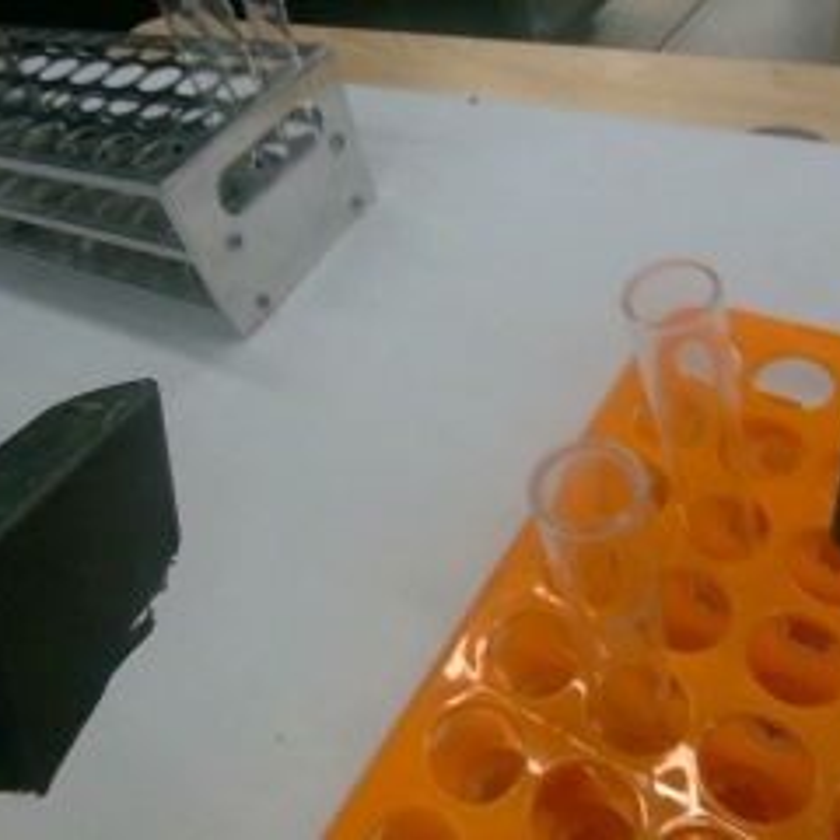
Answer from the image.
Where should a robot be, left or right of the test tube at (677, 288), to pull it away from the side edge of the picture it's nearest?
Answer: left
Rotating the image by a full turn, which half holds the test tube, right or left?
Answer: right
